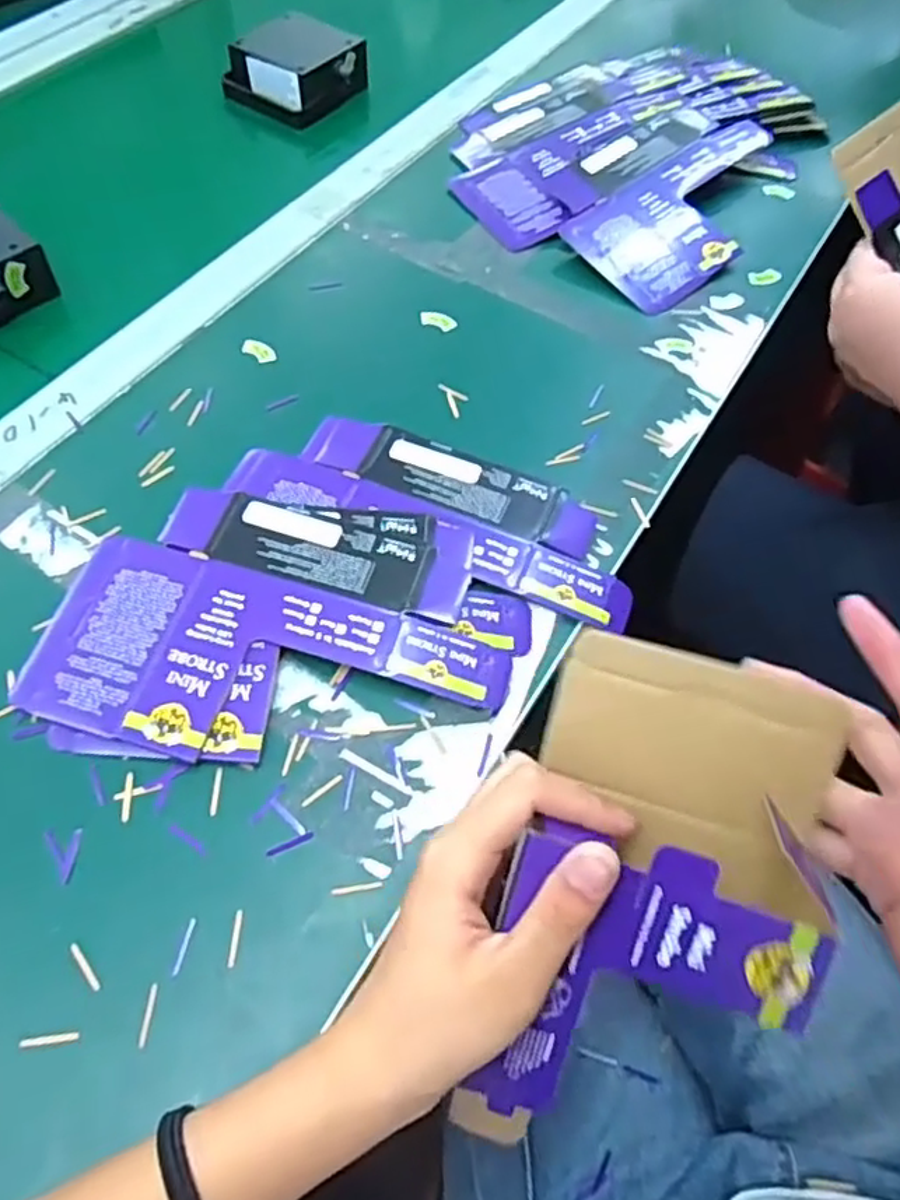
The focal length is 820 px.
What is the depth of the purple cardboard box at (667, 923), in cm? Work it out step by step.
Endpoints: (628, 638), (509, 1146)
Physical size ≈ 17.7 cm
Size in pixels = √((628 − 509)² + (1146 − 638)²) = 522 px
Depth = focal length × physical size / size in pixels = 820 × 17.7 / 522 = 27.8 cm
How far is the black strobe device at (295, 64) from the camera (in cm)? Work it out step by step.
Endpoints: (223, 75), (368, 74)
Physical size ≈ 12.2 cm
Size in pixels = √((368 − 223)² + (75 − 74)²) = 145 px
Depth = focal length × physical size / size in pixels = 820 × 12.2 / 145 = 69.0 cm
